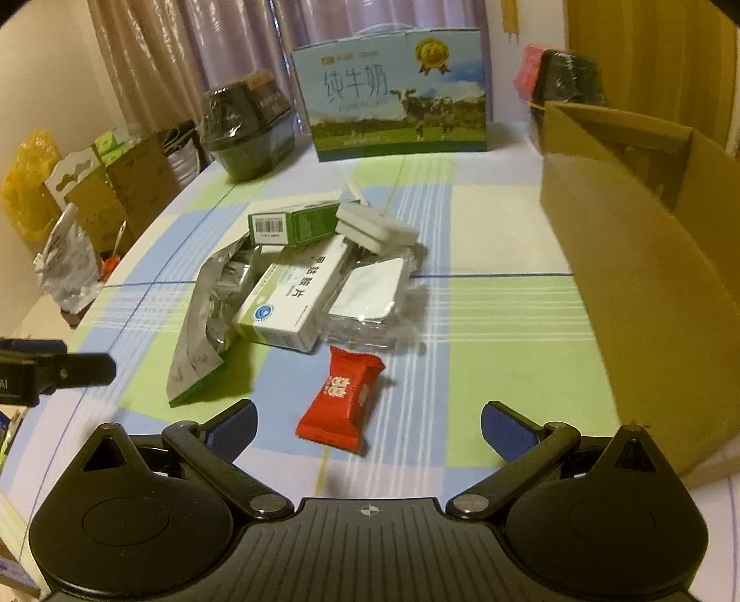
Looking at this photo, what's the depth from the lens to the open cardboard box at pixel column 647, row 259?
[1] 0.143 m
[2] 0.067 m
1
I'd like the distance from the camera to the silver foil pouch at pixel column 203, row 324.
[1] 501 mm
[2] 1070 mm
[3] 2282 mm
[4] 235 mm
4
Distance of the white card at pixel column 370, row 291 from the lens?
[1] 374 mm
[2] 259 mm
2
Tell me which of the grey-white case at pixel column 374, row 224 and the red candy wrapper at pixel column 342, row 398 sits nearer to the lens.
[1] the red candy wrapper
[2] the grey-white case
1
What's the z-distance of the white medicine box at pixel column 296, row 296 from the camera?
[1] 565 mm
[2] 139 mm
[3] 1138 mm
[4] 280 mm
4
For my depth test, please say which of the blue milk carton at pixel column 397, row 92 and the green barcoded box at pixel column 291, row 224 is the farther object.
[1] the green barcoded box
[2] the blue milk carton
2
